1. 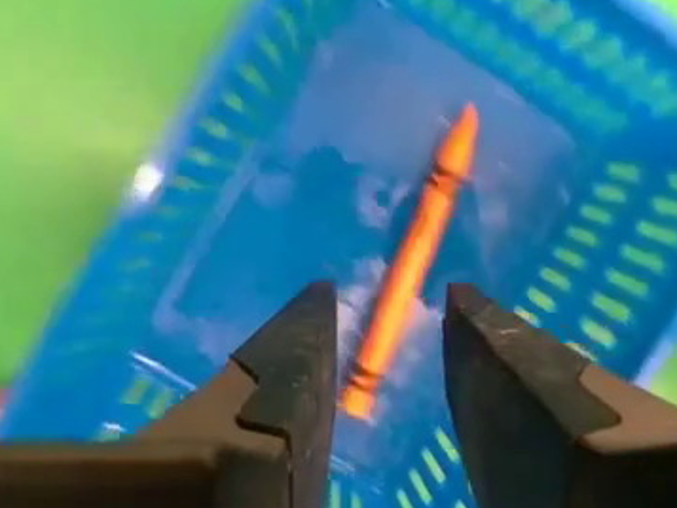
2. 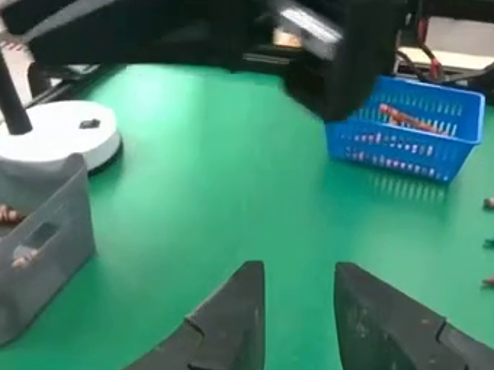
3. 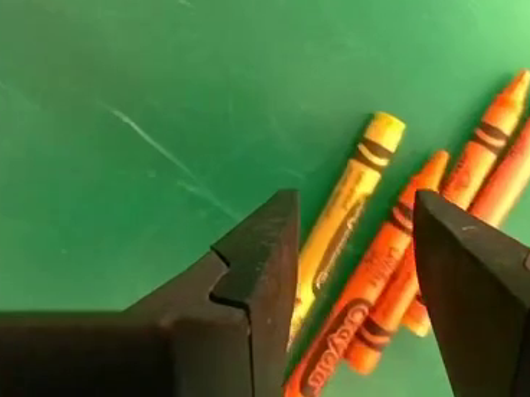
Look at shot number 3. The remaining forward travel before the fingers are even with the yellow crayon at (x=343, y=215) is 1.1 cm.
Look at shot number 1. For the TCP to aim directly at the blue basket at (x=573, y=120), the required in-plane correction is 5.5 cm to the right and 1.7 cm up.
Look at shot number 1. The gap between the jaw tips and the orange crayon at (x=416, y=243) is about 6.7 cm.
